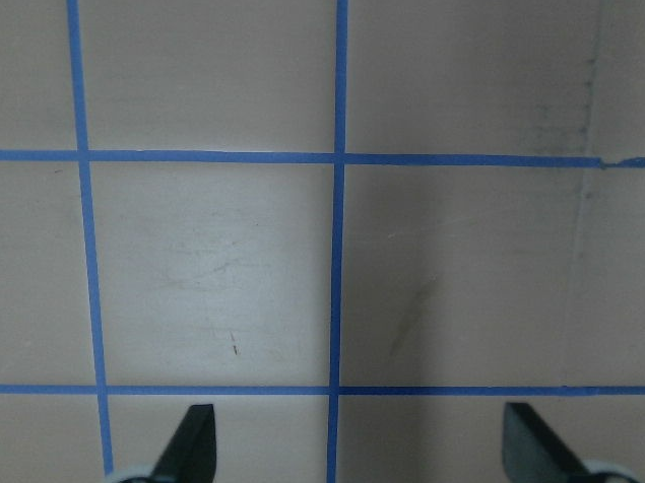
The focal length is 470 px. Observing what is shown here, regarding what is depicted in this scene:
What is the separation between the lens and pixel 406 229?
1.519ft

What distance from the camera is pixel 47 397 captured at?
49.4 centimetres

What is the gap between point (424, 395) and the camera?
1.634 ft

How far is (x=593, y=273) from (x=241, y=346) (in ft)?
1.205

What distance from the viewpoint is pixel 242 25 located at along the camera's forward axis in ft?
1.394

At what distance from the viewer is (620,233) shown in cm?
46.6

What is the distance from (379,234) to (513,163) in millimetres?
146

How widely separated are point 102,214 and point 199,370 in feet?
0.608

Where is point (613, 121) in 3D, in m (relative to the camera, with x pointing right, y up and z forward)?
(0.277, 0.115, 0.444)

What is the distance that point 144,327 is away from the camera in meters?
0.480

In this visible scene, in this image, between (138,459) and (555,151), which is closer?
(555,151)

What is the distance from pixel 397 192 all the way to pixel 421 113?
0.253ft

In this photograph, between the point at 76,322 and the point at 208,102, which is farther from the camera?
the point at 76,322

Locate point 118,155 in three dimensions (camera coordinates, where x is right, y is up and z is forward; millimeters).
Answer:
(-193, 81, 446)

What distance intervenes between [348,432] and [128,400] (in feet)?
0.774

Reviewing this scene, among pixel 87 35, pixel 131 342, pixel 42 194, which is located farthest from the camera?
pixel 131 342

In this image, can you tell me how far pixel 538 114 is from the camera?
17.42 inches

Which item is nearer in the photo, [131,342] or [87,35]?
[87,35]

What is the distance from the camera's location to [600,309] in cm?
48.2

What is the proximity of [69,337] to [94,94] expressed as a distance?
24.3cm

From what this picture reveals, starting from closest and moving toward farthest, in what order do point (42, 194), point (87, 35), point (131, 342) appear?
point (87, 35), point (42, 194), point (131, 342)

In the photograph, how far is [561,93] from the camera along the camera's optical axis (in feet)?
1.440

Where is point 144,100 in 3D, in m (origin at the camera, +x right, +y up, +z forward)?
(-0.165, 0.131, 0.437)
